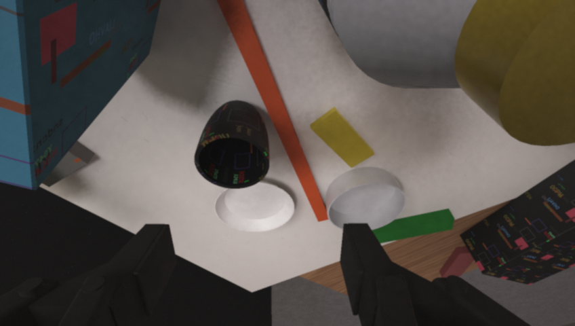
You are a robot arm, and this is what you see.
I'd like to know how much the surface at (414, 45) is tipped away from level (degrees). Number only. 62
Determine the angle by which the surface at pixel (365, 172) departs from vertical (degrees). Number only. 6
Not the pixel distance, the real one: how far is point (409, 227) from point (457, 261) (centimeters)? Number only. 14.4
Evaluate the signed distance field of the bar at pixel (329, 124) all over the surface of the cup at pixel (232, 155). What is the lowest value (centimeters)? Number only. 3.8
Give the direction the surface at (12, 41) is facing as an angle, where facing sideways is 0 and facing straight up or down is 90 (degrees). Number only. 90
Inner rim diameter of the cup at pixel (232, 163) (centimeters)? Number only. 4.5
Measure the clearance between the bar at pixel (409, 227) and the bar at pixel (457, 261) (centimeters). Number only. 8.3
